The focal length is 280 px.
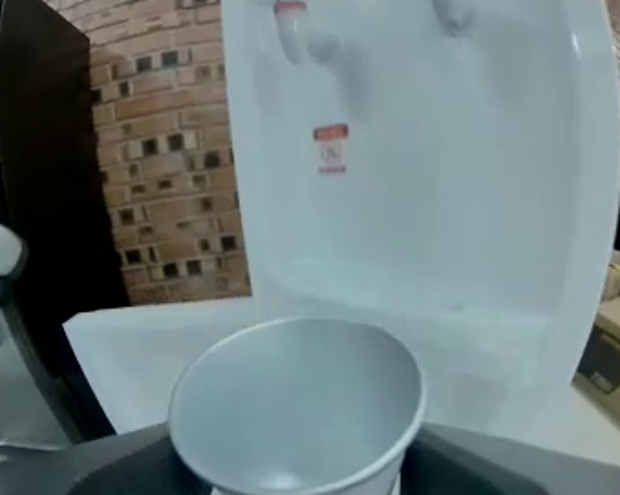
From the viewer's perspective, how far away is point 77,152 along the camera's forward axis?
55.9 cm

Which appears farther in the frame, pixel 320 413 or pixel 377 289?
pixel 377 289

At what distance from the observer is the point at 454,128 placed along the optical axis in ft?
0.529

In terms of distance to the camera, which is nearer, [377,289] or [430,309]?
[430,309]

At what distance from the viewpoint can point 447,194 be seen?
0.173 meters

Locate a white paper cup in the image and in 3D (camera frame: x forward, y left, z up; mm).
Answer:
(297, 428), at (94, 5, -71)

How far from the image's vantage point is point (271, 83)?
0.224 metres

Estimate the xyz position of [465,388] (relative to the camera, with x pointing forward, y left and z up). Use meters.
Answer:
(0.211, -0.144, -0.124)

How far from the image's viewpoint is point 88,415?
15.91 inches

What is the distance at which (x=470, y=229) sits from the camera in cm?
16.6

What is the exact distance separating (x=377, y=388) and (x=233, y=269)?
74.1 centimetres

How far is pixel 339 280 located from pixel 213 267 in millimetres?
628

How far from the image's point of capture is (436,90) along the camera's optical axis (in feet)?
0.552

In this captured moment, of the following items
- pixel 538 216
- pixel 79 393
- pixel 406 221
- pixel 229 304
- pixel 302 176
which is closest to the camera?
pixel 538 216

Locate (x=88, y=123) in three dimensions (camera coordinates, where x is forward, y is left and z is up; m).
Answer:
(0.603, 0.586, 0.356)

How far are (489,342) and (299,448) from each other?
5.29 inches

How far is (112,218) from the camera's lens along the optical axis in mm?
688

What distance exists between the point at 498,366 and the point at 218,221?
0.728 meters
